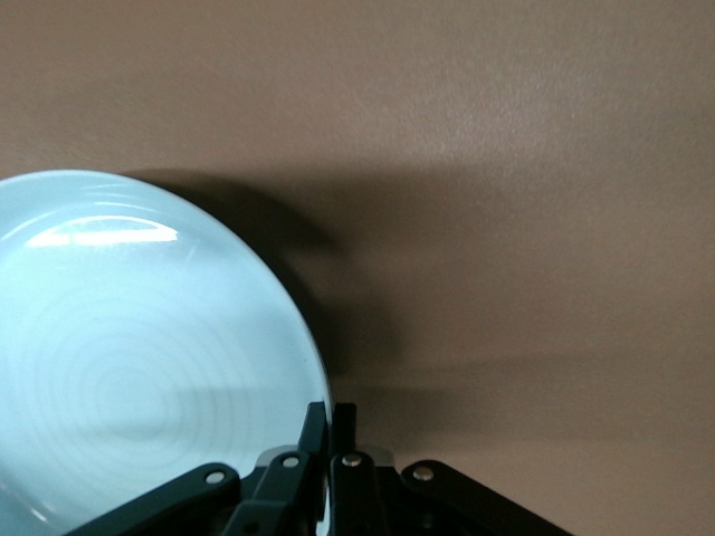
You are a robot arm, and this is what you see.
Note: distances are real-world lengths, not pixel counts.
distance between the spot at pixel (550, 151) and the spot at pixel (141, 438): 0.190 meters
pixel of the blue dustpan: Not in this picture
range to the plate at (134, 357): 0.168 meters
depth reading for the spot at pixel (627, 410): 0.160 meters
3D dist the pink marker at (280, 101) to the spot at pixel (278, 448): Can't see any pink marker
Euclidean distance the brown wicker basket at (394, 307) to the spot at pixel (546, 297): No brown wicker basket in this image
